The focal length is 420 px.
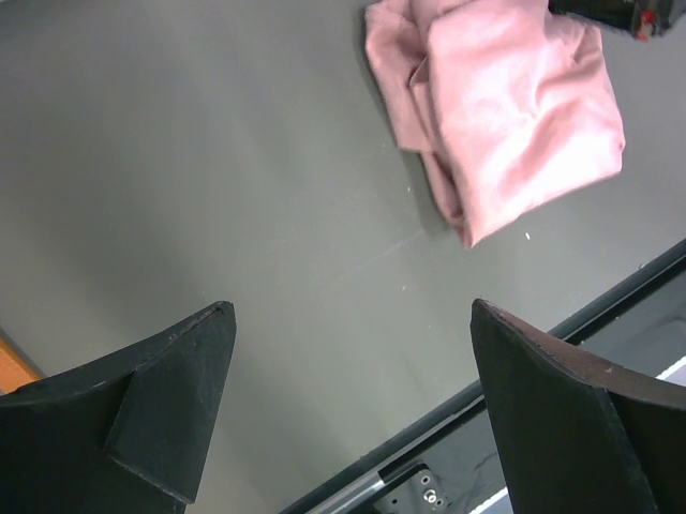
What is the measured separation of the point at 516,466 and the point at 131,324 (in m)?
0.314

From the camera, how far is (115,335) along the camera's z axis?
1.087 ft

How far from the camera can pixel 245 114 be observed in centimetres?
32.1

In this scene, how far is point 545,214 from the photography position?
428 mm

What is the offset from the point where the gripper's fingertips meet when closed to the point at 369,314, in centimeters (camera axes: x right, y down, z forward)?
(1.9, 3.4, 24.6)

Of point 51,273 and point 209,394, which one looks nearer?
point 209,394

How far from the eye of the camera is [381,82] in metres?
0.343

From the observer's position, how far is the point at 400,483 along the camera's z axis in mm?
450

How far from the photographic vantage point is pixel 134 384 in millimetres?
82

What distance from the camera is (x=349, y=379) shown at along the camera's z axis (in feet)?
1.334

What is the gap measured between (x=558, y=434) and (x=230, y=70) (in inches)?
12.40

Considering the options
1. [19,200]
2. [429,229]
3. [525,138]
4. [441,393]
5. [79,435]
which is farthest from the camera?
[441,393]

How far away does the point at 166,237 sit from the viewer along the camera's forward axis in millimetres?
326

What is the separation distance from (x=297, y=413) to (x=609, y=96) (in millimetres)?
395

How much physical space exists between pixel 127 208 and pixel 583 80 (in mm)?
377

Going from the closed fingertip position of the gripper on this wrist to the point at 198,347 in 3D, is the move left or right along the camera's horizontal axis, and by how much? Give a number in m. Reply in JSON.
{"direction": "left", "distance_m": 0.042}

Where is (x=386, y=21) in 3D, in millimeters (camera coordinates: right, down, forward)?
(30, -187, 330)

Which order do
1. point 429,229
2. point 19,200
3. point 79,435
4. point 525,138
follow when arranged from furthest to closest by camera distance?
1. point 429,229
2. point 525,138
3. point 19,200
4. point 79,435

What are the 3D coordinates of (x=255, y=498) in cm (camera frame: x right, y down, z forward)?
(-9.1, 23.6, 40.7)

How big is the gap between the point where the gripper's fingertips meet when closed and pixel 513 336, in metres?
0.059

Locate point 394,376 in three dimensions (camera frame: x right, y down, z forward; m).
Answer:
(0.047, 0.119, 0.421)

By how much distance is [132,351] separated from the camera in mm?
97

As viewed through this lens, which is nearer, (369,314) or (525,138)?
(525,138)

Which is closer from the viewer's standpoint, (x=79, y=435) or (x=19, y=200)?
(x=79, y=435)

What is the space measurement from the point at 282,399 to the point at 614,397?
1.171 feet

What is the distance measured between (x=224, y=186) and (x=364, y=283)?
149 millimetres

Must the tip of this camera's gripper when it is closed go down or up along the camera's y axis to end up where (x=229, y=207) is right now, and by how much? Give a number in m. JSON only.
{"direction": "up", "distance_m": 0.060}
